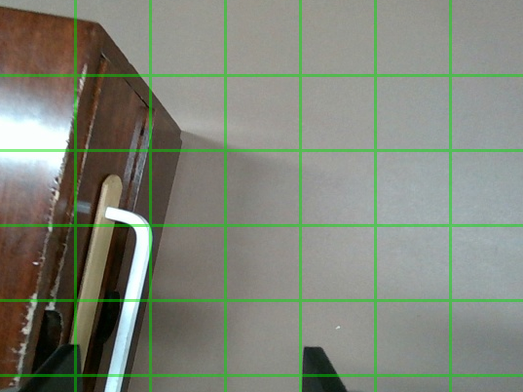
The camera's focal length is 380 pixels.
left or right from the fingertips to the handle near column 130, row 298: Left.
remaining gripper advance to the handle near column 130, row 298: 75 mm.
